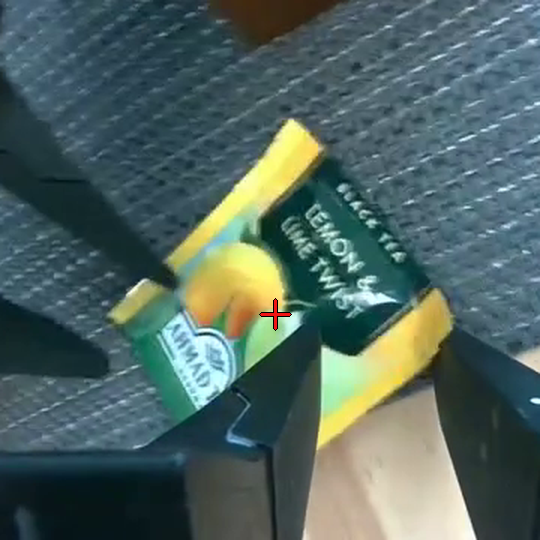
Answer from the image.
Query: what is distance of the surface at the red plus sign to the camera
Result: approximately 121 millimetres
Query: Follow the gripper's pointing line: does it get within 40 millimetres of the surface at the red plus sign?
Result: yep
